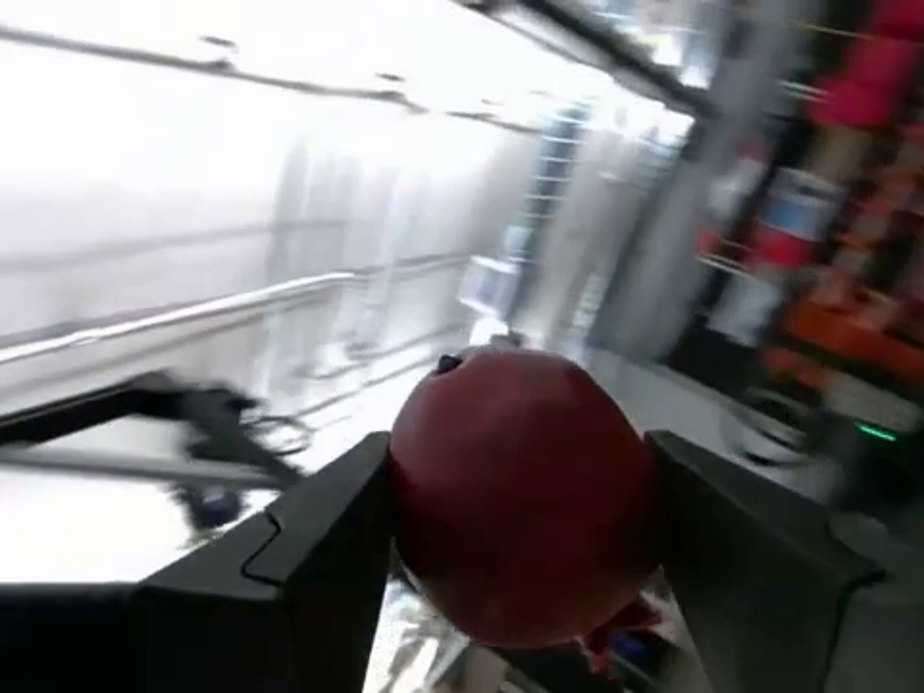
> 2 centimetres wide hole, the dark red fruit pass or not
Nope
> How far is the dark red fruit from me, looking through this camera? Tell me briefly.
About 8.5 centimetres from the camera.
